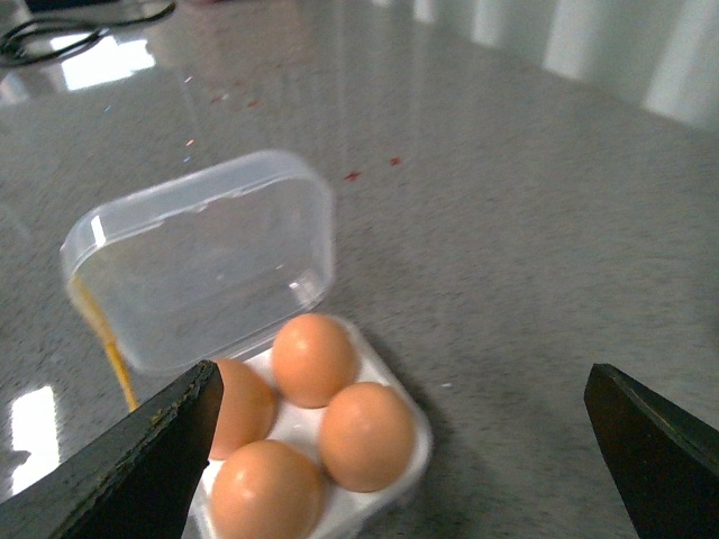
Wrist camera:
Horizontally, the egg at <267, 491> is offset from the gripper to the left.
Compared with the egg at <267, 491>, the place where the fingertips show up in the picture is higher.
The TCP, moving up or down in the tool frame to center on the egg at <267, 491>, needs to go 7.4 cm down.
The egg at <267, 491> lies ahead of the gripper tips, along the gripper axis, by 2.1 cm.
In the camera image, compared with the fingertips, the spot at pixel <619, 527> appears lower.
